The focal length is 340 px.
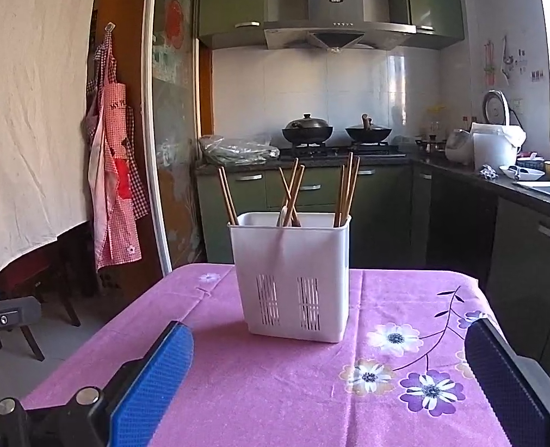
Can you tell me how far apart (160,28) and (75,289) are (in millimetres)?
1887

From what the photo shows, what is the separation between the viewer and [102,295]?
7.156 ft

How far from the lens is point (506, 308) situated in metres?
0.96

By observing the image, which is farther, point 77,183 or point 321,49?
point 321,49

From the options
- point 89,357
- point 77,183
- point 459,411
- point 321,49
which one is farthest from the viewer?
point 321,49

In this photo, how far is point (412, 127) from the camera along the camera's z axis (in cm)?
233.7

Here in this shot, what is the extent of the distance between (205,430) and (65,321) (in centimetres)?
209.4

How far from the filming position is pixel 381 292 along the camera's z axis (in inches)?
20.81

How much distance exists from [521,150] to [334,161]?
108.1 centimetres

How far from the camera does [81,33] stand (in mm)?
1154

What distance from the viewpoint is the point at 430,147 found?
2016 millimetres

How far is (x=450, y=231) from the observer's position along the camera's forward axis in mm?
1413

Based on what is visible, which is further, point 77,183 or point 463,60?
point 463,60

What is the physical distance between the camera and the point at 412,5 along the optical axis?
1733mm

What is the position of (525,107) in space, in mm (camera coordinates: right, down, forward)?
(1338, -660, 1379)

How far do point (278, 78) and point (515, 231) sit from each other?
75.96 inches

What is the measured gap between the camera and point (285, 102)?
91.76 inches

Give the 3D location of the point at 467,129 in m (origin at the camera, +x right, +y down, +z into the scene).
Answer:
(1.209, -0.618, 1.832)

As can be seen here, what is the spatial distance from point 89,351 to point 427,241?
1700 mm

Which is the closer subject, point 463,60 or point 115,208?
point 115,208

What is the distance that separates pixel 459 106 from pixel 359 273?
1.99 m

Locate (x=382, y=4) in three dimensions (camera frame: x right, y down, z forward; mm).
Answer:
(754, -1695, 2077)

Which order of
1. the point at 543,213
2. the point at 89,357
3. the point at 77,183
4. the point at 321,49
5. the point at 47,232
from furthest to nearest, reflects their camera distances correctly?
the point at 321,49
the point at 77,183
the point at 47,232
the point at 543,213
the point at 89,357
